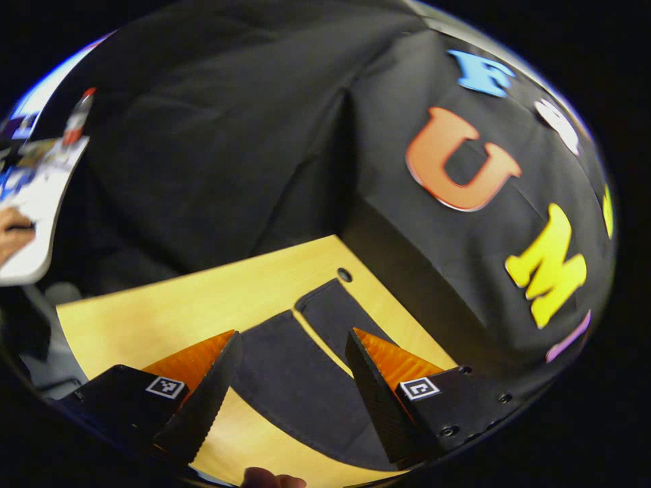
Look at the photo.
Of the table @ (x=172, y=312) and the point at (x=342, y=202), nearest the camera position is the table @ (x=172, y=312).
Of the point at (x=220, y=364) and the point at (x=236, y=343), the lower depth value goes to the point at (x=220, y=364).
The photo places the point at (x=267, y=304) at a depth of 32 cm.
Relative to the camera, the point at (x=352, y=364) sits at a depth of 12 cm.
